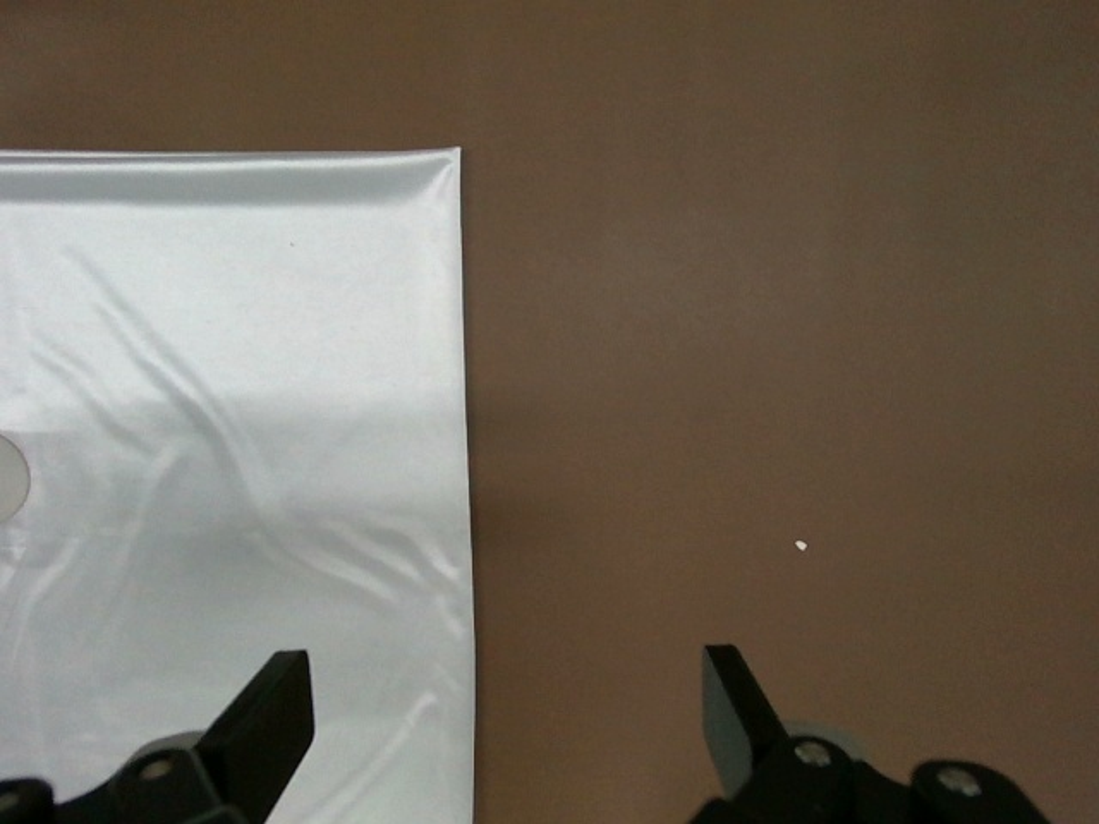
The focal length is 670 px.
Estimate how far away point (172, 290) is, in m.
0.578
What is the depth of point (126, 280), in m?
0.577
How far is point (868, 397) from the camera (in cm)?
58.9
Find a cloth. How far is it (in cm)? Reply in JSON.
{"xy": [234, 381], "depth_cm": 58.8}
